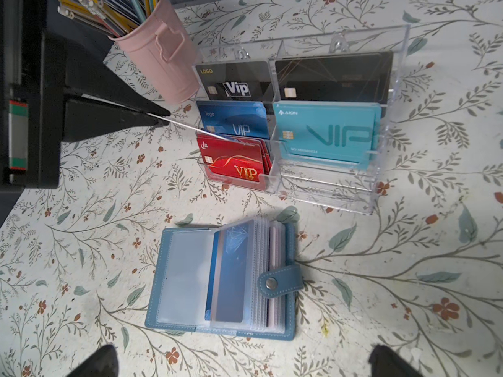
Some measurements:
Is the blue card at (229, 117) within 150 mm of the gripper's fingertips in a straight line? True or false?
False
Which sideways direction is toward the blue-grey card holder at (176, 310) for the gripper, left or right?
left
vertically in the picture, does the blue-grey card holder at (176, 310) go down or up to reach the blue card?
up
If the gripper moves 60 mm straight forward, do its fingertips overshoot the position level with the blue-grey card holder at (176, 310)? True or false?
False
